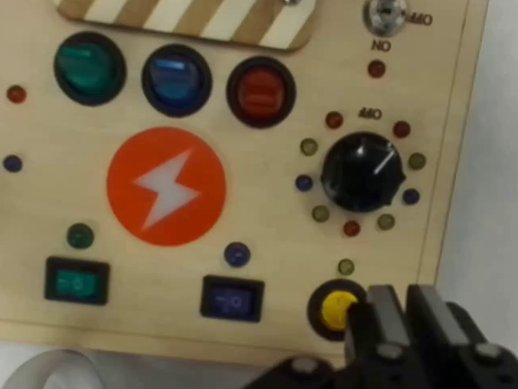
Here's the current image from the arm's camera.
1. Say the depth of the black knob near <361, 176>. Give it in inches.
I'd say 7.2 in.
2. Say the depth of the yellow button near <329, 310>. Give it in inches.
I'd say 8.1 in.
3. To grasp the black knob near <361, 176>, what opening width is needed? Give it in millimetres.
26 mm, roughly.
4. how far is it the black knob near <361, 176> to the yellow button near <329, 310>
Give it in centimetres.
Looks like 5.0 cm.
